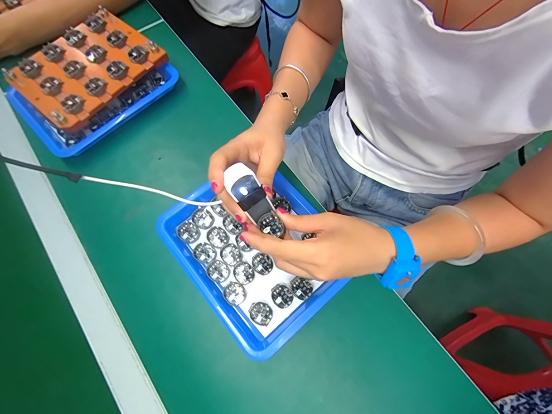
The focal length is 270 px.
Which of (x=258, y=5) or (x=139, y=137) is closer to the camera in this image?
(x=139, y=137)

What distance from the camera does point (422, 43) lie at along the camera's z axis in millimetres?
214

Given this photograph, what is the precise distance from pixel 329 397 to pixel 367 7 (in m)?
0.400

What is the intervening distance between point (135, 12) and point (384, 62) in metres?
0.504

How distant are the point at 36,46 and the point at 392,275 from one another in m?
0.666

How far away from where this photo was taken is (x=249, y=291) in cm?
33.2

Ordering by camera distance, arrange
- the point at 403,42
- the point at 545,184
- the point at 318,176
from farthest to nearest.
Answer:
the point at 318,176, the point at 545,184, the point at 403,42

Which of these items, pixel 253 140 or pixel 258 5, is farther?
pixel 258 5

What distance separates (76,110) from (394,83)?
406mm

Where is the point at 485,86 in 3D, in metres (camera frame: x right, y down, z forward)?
(0.156, -0.090, 0.198)

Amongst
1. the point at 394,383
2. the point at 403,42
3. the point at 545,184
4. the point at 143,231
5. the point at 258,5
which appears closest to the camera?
the point at 403,42

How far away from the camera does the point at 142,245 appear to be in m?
0.363

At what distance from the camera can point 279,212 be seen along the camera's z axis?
27.4 centimetres

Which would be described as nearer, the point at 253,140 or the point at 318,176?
the point at 253,140

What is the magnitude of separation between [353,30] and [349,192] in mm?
272

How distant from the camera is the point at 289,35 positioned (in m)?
0.383

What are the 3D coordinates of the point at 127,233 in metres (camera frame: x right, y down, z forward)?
(-0.202, 0.035, 0.363)

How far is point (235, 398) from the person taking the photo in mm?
305

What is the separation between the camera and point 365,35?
0.817 feet

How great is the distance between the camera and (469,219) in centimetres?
29.5

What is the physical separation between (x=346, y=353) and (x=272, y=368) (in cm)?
9.2

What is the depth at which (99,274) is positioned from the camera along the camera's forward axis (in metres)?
0.341

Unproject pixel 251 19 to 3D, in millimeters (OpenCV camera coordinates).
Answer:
(-63, -486, 689)
